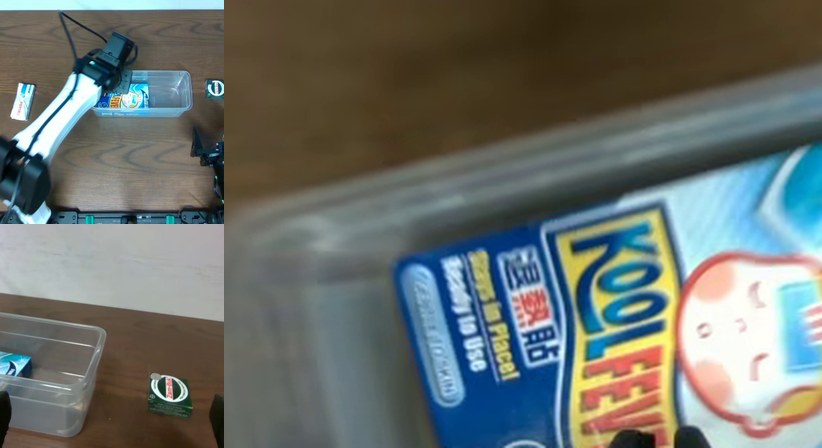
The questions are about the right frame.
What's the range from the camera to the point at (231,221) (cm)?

26.1 centimetres

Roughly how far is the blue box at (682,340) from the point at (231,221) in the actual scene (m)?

0.169 metres

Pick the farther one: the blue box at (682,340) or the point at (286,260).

the point at (286,260)

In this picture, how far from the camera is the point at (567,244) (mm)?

211 millimetres

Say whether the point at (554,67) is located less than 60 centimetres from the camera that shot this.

yes

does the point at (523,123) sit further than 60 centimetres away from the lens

no

